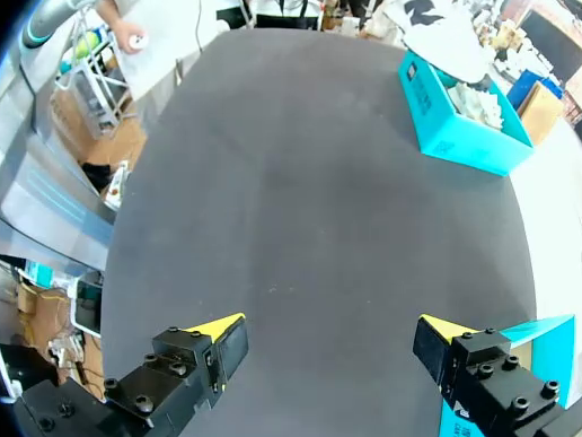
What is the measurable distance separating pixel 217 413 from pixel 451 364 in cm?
38.1

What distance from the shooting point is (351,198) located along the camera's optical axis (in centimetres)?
41.7

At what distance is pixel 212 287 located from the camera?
1.164 ft

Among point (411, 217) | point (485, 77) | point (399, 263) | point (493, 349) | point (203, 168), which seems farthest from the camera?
point (203, 168)

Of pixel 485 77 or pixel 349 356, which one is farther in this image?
pixel 349 356

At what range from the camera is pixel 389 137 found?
0.48 metres

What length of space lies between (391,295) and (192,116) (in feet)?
1.86

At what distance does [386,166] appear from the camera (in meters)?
0.45

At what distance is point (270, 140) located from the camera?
466 millimetres

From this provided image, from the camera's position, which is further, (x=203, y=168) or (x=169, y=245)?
(x=203, y=168)

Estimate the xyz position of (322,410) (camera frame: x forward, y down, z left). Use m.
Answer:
(0.278, 0.295, -0.034)

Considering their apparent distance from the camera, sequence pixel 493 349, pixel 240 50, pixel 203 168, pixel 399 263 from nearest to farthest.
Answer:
pixel 493 349 → pixel 399 263 → pixel 203 168 → pixel 240 50

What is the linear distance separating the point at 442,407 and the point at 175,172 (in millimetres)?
684

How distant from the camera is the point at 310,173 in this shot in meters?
0.44

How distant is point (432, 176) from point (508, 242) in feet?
0.85

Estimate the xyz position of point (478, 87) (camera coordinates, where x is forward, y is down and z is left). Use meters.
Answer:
(0.203, -0.181, -0.233)

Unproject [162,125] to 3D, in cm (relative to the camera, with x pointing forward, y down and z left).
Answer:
(49.2, -22.5, 32.2)

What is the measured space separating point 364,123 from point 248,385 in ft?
1.84

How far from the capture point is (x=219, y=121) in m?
0.49

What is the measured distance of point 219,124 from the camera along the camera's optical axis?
48.6cm

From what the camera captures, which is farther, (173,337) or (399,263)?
(399,263)

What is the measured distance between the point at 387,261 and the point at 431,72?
445mm

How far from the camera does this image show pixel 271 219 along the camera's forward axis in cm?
40.0
